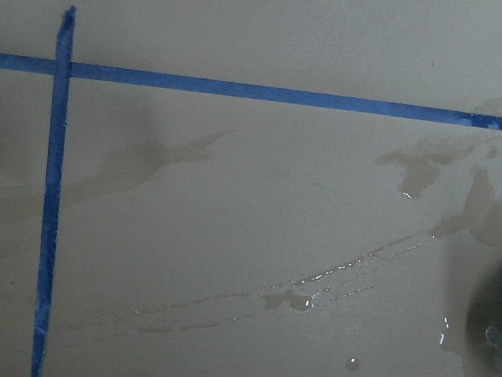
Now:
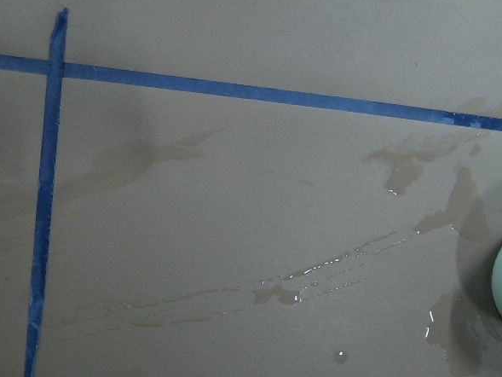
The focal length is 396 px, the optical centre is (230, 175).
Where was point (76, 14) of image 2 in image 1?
[83, 12]
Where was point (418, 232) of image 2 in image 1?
[433, 237]
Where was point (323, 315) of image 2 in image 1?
[335, 321]
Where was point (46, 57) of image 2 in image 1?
[53, 57]
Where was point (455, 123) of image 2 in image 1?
[472, 124]
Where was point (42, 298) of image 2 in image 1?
[49, 303]
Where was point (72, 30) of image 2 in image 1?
[80, 29]
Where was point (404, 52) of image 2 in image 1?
[420, 51]
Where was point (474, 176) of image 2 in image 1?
[491, 179]
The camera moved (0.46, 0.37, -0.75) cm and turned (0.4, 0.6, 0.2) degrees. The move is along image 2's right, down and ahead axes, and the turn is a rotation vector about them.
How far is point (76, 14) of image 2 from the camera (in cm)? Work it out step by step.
In image 1: (83, 12)
Lens distortion: small
Without the rotation = (83, 12) rotated by (-0.4, -0.6, -0.2) degrees = (78, 15)
Parallax in x = 78 − 76 = 2 px, too small to triangulate
Estimated depth ≈ 27.3 cm
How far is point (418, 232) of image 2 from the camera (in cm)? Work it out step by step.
In image 1: (433, 237)
Lens distortion: small
Without the rotation = (433, 237) rotated by (-0.4, -0.6, -0.2) degrees = (428, 239)
Parallax in x = 428 − 418 = 10 px
Pixels from centre = 428 − 230 = 198 px
Depth = (focal length × move right − pixels from centre × move ahead) ÷ parallax = (396 × 0.46 − 198 × (-0.75)) ÷ 10 = (182.16 − (-148.5)) ÷ 10 = 330.66 ÷ 10 = 33.1 cm
